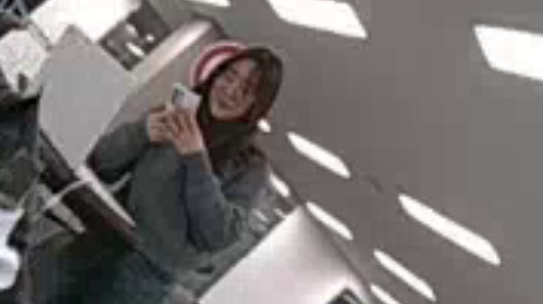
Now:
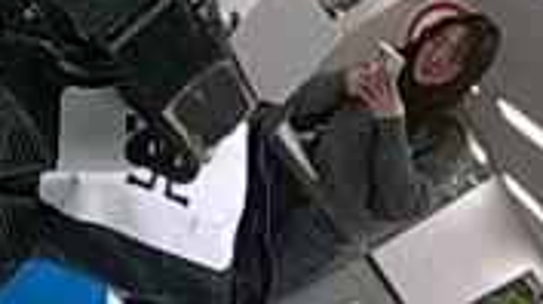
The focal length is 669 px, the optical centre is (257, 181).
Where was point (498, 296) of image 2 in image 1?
out of view
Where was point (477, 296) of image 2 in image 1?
out of view
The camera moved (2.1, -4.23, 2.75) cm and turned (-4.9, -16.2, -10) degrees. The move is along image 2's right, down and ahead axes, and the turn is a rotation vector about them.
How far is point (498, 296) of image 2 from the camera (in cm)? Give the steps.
Same point in image 1: out of view, so can't triangulate
Depth by eye ~ 783.0 cm
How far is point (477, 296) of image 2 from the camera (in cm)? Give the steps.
Same point in image 1: out of view, so can't triangulate
Depth by eye ~ 786.1 cm
